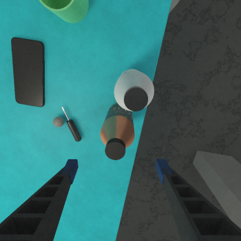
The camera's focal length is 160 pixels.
Check which of point column 151, row 38 and point column 132, row 235 is farther from the camera.
=> point column 132, row 235
Give me the range from the camera to the bottle at column 134, row 93. Measure in centimeters. Roughly is fine. Digits only.
=> 19
distance from the bottle at column 134, row 93 to the phone at column 28, row 71, in centimeters? Roughly is fine. Digits only.
=> 30
Depth estimate for the screwdriver at column 73, row 128, please. Measure in centimeters. Roughly is fine. Digits only.
=> 40
